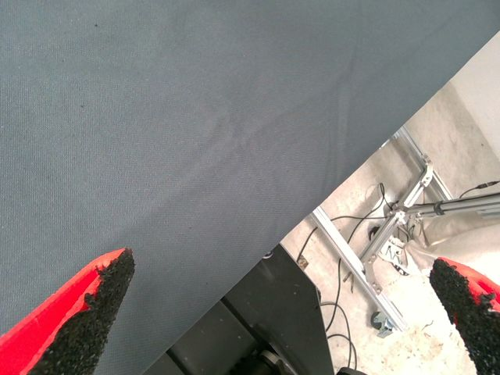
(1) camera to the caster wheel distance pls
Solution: ~45.8 inches
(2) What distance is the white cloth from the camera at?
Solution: ~39.9 inches
